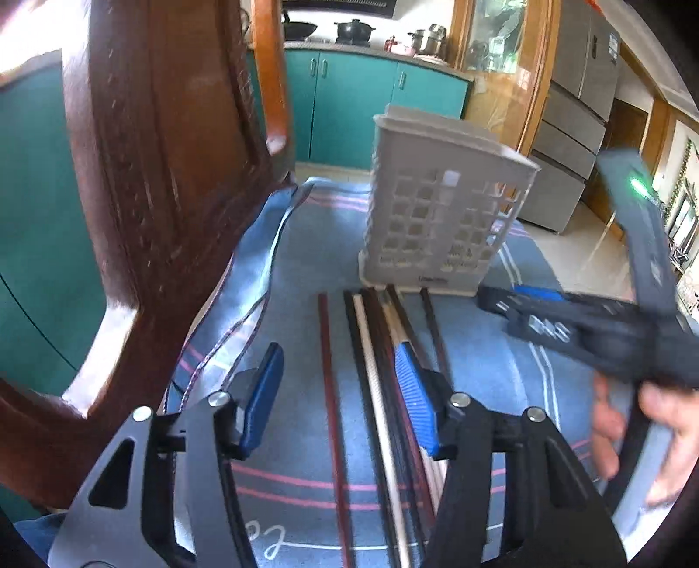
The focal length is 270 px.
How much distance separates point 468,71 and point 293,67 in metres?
1.04

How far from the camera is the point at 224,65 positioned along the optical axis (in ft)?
0.48

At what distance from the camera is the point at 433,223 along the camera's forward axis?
0.707ft

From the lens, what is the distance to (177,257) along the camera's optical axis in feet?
0.43

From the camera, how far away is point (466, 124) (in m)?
0.20

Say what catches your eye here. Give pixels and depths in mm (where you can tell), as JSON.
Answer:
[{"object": "grey fridge", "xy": [568, 109]}, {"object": "blue striped cloth", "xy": [306, 244], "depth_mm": 285}, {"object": "grey slotted utensil holder", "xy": [437, 218], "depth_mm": 212}]

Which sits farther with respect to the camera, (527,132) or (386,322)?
(527,132)

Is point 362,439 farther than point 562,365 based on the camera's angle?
No

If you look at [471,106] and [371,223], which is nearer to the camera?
[371,223]

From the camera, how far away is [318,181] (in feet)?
1.27

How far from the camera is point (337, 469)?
0.14 metres

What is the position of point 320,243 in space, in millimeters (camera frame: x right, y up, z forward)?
(-19, 44, 290)

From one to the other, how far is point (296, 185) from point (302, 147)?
128.2 centimetres

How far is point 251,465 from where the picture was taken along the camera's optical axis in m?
0.13

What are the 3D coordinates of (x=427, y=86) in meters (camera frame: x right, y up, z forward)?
(0.483, 1.077, 1.121)

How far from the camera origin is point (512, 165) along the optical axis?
16.8 cm

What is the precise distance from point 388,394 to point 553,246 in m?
1.89
